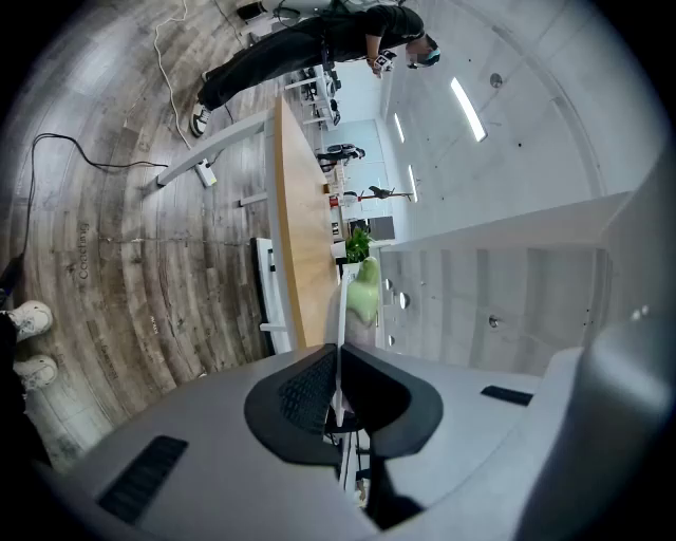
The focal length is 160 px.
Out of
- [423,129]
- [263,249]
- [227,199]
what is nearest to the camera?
[227,199]

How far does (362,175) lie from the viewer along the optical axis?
5569 millimetres

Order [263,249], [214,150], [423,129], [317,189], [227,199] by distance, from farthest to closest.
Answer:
[423,129], [263,249], [227,199], [317,189], [214,150]

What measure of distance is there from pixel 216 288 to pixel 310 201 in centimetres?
86.3

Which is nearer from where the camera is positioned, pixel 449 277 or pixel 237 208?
pixel 237 208

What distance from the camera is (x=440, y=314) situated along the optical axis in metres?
4.730

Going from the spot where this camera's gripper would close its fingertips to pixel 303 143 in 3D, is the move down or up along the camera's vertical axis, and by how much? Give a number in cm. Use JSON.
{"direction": "up", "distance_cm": 60.2}

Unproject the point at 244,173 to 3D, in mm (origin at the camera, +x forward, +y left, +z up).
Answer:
(1219, 856, 874)

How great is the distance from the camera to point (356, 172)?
218.94 inches

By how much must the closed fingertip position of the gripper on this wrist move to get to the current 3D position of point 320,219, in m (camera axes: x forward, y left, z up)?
(0.702, 0.098, 0.313)

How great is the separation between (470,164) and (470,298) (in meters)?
3.186

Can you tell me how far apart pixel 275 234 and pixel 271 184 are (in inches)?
5.74

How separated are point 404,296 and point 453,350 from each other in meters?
2.306

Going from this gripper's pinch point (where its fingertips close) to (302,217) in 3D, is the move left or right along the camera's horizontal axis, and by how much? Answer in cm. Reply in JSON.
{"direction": "left", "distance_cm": 12.8}

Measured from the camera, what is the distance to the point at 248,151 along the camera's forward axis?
1240 millimetres

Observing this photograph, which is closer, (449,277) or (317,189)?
(317,189)

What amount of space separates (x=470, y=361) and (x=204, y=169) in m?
5.712

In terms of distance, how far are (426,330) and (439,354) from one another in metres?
1.151

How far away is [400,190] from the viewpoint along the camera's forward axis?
18.000ft

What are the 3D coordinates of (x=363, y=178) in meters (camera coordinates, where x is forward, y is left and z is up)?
(5.585, -1.001, 3.474)

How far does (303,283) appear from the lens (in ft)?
1.569

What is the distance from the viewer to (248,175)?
1276mm

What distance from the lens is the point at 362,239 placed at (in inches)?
38.50

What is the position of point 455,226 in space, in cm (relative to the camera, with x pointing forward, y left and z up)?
(374.2, -325.2, 116.2)

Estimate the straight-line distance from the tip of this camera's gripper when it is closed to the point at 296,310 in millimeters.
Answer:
344

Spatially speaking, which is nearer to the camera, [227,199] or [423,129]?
[227,199]

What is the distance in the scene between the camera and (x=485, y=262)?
2689 millimetres
